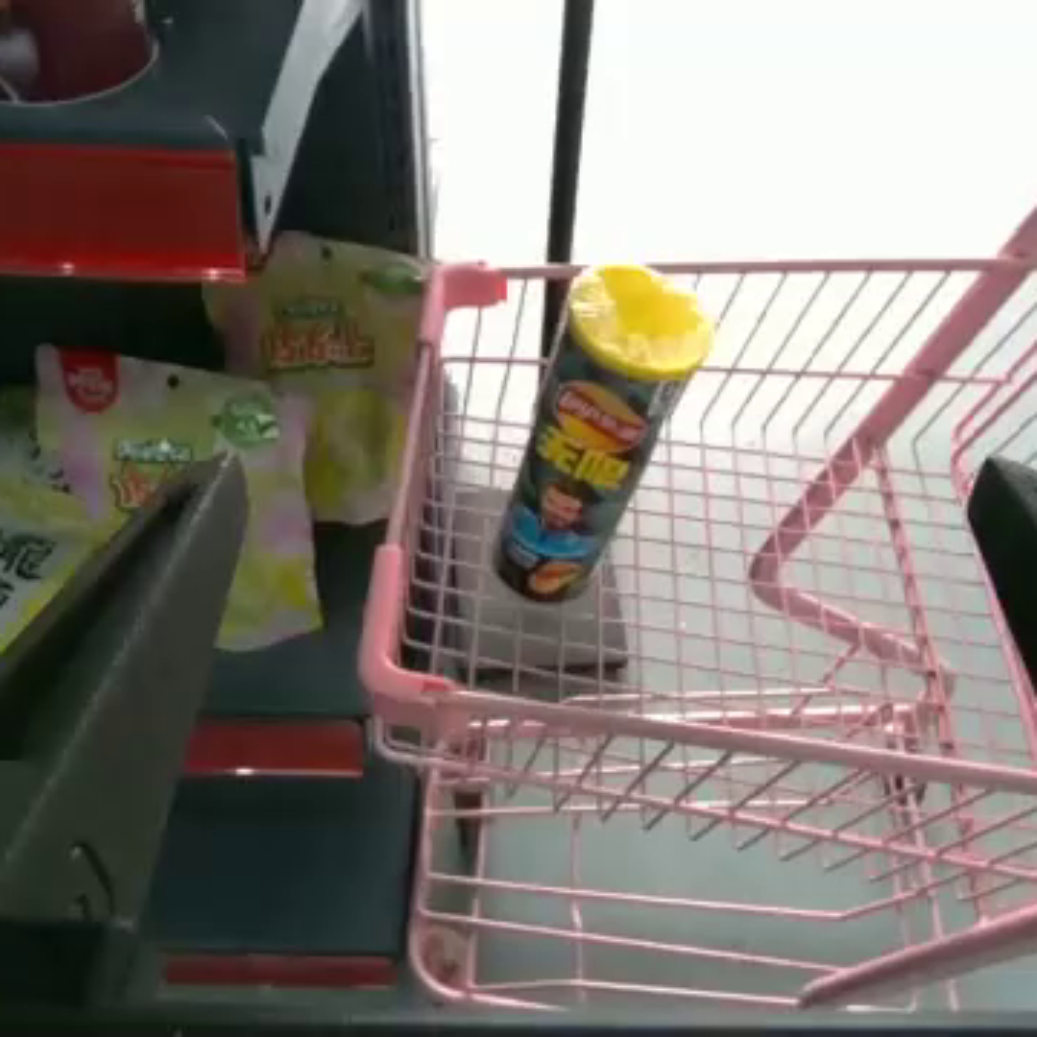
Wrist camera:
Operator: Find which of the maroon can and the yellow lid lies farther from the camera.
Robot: The yellow lid, it's more distant.
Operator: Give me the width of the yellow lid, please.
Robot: Approximately 6.5 centimetres.
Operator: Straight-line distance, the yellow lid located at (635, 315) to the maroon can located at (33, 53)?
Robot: I get 25.3 centimetres.
